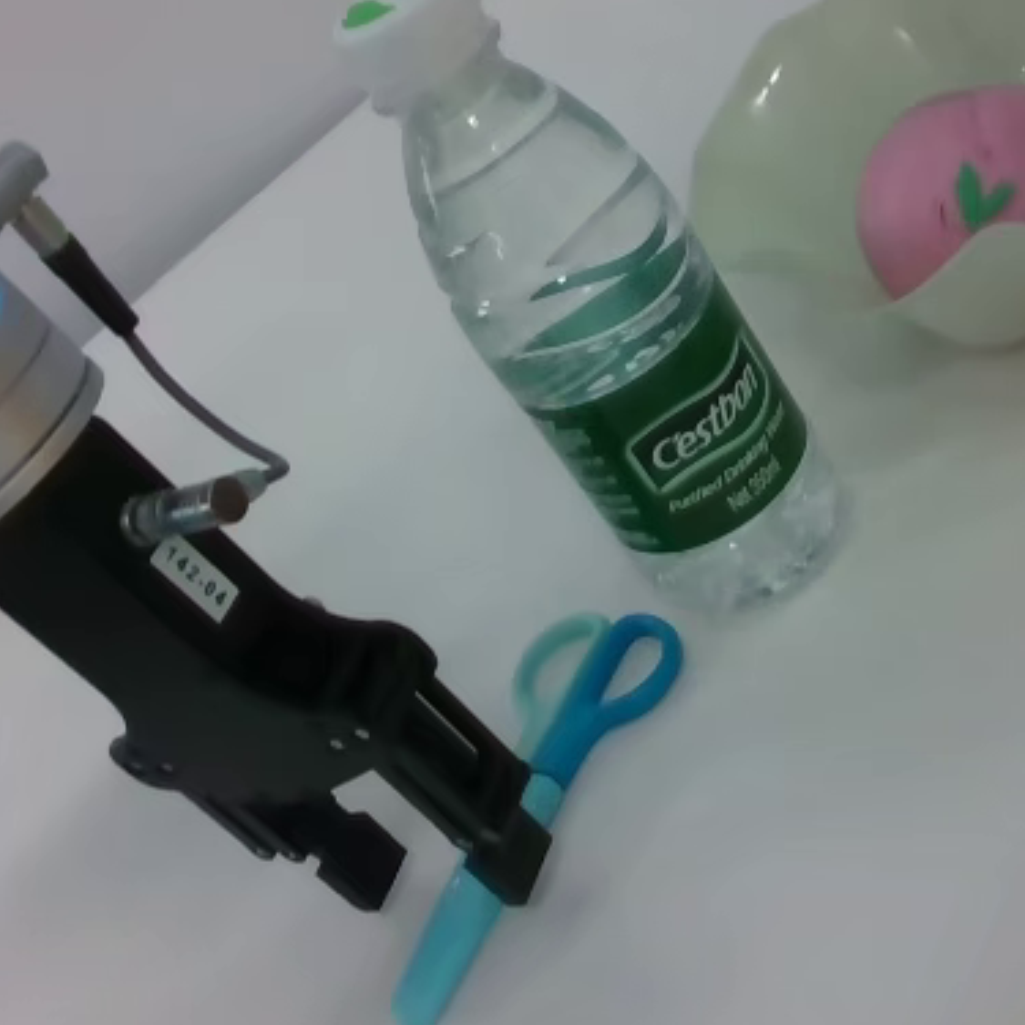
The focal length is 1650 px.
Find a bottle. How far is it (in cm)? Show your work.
Position in the image: (610, 367)
Endpoints: (478, 351), (685, 225)
Span in the image = sqrt((685 - 478)^2 + (351 - 225)^2) = 242 px
True span: about 5.5 cm
Distance = focal length * true span / span in the image = 1650 * 5.5 / 242 = 37.5 cm
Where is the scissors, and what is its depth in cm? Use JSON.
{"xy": [539, 788], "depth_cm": 41.3}
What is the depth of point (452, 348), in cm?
62.6
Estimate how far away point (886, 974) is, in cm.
33.6
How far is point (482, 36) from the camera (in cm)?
34.2
